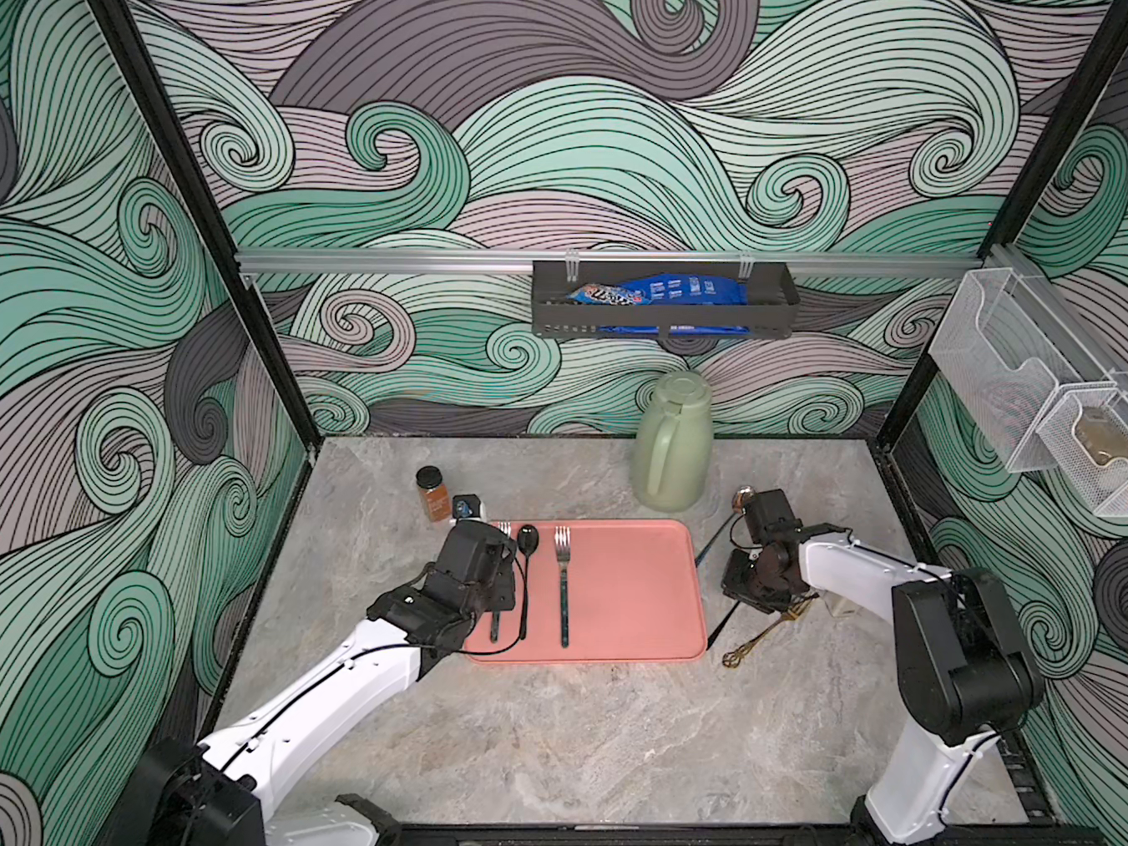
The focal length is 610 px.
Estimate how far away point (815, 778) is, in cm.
82.4
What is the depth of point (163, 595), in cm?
83.3
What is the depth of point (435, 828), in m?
0.79
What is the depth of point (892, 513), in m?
1.13
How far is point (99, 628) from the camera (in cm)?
71.8
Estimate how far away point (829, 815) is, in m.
0.80
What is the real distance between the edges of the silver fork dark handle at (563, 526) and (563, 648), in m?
0.22
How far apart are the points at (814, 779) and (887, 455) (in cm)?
73.3
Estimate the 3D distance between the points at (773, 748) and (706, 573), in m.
0.29
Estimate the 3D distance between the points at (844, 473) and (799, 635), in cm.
39.4
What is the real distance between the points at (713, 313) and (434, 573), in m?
0.57
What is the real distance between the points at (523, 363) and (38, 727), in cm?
84.7
